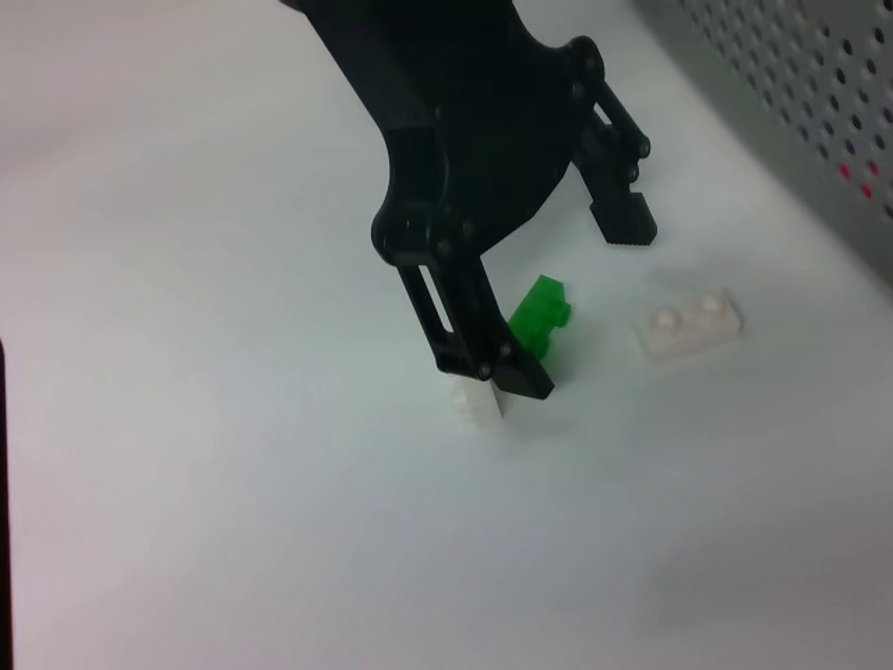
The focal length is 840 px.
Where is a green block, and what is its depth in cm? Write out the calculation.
Pixel: (544, 310)
Edges: (522, 302), (559, 327)
Size in pixels = sqrt((559 - 522)^2 + (327 - 302)^2) = 45 px
Real size: about 1.6 cm
Depth = focal length * real size / size in pixels = 840 * 1.6 / 45 = 29.9 cm
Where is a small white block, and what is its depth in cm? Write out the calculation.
Pixel: (705, 321)
Edges: (641, 341), (736, 312)
Size in pixels = sqrt((736 - 641)^2 + (341 - 312)^2) = 99 px
Real size: about 3.3 cm
Depth = focal length * real size / size in pixels = 840 * 3.3 / 99 = 28.0 cm
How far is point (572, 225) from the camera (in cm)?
33.1
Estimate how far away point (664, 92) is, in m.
0.358
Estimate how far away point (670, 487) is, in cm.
26.5
